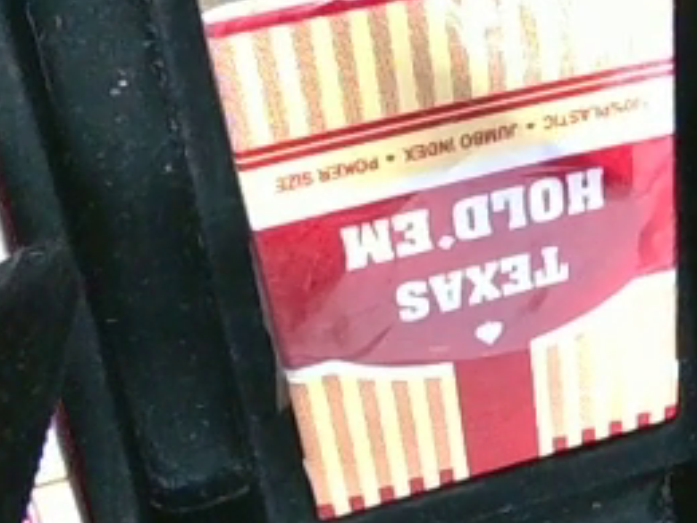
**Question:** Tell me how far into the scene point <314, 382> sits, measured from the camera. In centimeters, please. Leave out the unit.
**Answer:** 16.8

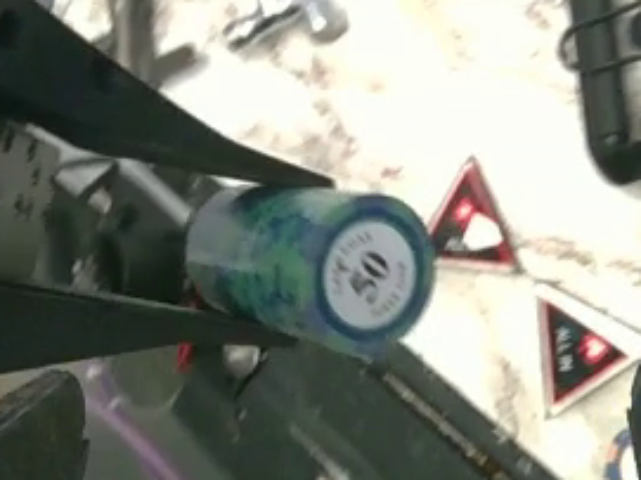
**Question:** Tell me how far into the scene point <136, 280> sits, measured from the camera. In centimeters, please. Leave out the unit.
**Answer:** 60.2

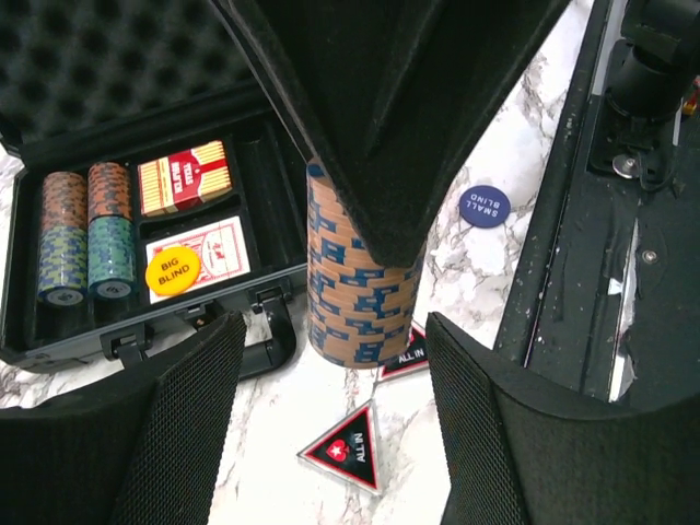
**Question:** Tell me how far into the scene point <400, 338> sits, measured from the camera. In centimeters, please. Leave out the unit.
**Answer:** 14.9

